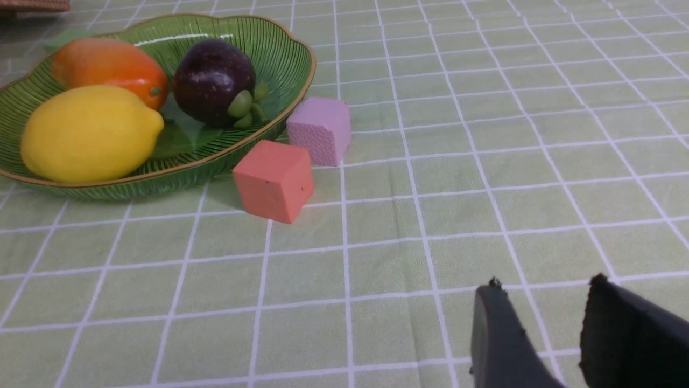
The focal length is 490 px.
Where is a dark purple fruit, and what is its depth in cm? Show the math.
Location: (213, 84)
Endpoints: (204, 40), (224, 126)
Span in the image = √((224 − 204)² + (126 − 40)²) = 88 px
Physical span ≈ 6.6 cm
Distance from the camera = focal length × physical span ÷ span in the image = 490 × 6.6 ÷ 88 = 36.8 cm
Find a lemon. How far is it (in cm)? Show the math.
Location: (92, 130)
Endpoints: (92, 85), (92, 182)
Span in the image = 182 − 85 = 97 px
Physical span ≈ 6.3 cm
Distance from the camera = focal length × physical span ÷ span in the image = 490 × 6.3 ÷ 97 = 31.8 cm
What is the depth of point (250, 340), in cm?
25.7
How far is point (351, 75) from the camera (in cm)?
45.7
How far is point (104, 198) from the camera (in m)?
0.313
